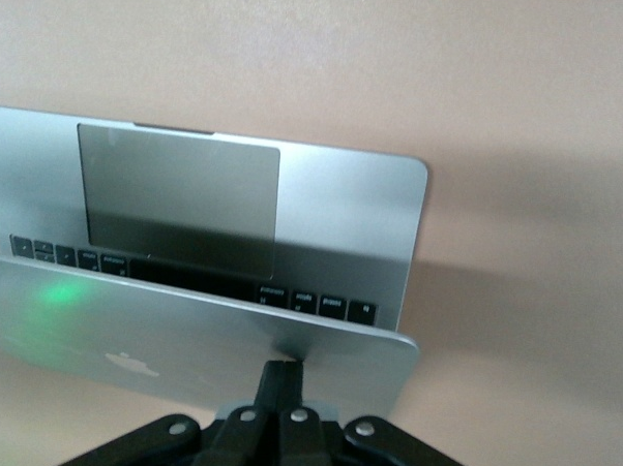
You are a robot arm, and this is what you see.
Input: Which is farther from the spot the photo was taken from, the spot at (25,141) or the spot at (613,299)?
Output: spot at (25,141)
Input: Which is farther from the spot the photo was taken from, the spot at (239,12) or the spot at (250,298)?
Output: spot at (250,298)
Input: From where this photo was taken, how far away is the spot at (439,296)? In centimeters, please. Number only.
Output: 25.0
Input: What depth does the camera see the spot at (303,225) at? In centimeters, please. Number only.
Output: 24.5
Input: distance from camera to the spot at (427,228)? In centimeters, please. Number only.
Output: 23.8
